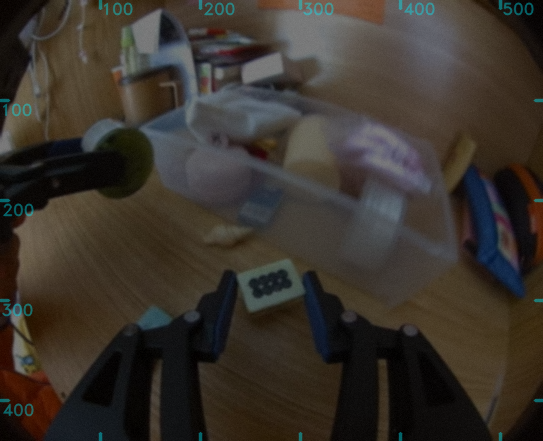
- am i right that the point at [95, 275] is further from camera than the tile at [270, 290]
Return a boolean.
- true
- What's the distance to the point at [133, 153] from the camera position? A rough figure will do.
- 4 inches
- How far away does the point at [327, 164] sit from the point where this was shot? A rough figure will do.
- 6 inches
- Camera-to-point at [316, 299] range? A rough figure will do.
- 4 inches
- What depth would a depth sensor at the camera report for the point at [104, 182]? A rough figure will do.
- 3 inches
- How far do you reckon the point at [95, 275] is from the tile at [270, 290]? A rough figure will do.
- 6 inches
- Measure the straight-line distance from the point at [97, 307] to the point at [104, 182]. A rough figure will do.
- 5 inches
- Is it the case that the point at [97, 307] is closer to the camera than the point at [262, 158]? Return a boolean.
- true
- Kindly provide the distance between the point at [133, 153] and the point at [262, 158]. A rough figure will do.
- 6 inches
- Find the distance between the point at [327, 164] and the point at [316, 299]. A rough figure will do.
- 4 inches
